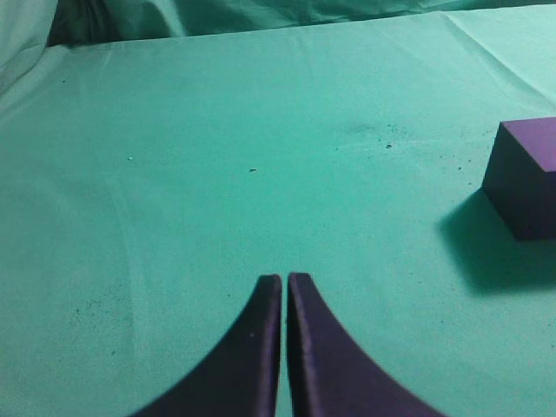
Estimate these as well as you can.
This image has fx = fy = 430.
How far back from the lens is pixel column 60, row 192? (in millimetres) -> about 384 mm
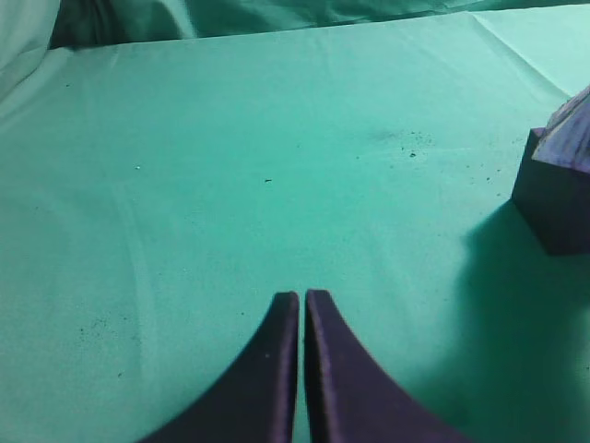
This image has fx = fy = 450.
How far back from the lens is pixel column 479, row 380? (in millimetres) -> about 241 mm
